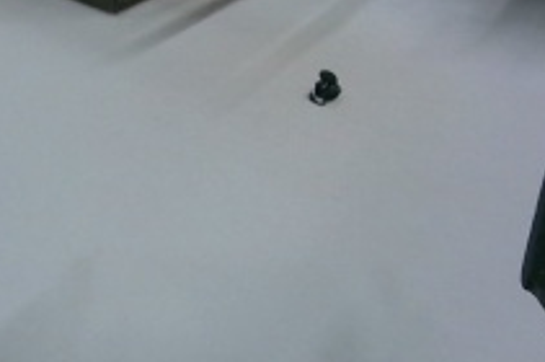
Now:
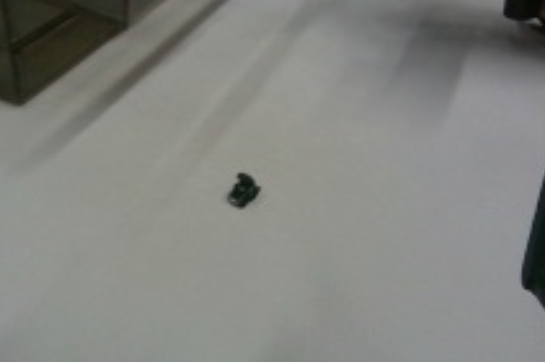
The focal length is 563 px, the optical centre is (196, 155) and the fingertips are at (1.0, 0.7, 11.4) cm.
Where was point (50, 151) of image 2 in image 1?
[138, 50]
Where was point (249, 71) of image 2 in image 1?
[337, 5]
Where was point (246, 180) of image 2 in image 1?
[329, 77]
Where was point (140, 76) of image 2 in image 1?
[229, 2]
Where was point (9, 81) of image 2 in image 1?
out of view
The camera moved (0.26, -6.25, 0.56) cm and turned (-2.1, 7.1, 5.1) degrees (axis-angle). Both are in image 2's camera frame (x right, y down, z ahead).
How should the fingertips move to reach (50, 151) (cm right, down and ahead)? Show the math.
In image 1: (138, 50)
Lens distortion: small
Corrected for the turn = (138, 50) rotated by (2.1, -7.1, -5.1) degrees = (55, 35)
Parallax in y = 35 - 151 = -116 px
Pixels from centre = 35 - 155 = -120 px
Depth = (focal length * move down - pixels from centre * move ahead) / parallax = (563 * (-6.25) - (-120) * 0.56) / (-116) = (-3518.75 - (-67.2)) / (-116) = -3451.55 / (-116) = 29.8 cm
Right of the camera = (x - centre x) * depth / focal length = (50 - 196) * 29.8 / 563 = -7.7 cm
Down from the camera = (y - centre y) * depth / focal length = (151 - 155) * 29.8 / 563 = -0.2 cm
From the fingertips = (right, down, depth) - fingertips = (-7.7, -0.2, 29.8) - (1.0, 0.7, 11.4) = (-8.7, -0.9, 18.4) cm
Would the fingertips close on that exact spot? no
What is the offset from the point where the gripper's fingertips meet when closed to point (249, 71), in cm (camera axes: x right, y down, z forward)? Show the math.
In image 1: (337, 5)
Lens distortion: small
Corrected for the turn = (337, 5) rotated by (2.1, -7.1, -5.1) degrees = (251, -23)
Parallax in y = -23 - 71 = -94 px
Pixels from centre = -23 - 155 = -178 px
Depth = (focal length * move down - pixels from centre * move ahead) / parallax = (563 * (-6.25) - (-178) * 0.56) / (-94) = (-3518.75 - (-99.68)) / (-94) = -3419.07 / (-94) = 36.4 cm
Right of the camera = (x - centre x) * depth / focal length = (249 - 196) * 36.4 / 563 = 3.4 cm
Down from the camera = (y - centre y) * depth / focal length = (71 - 155) * 36.4 / 563 = -5.4 cm
From the fingertips = (right, down, depth) - fingertips = (3.4, -5.4, 36.4) - (1.0, 0.7, 11.4) = (2.4, -6.1, 25.0) cm
Would the fingertips close on that exact spot? no
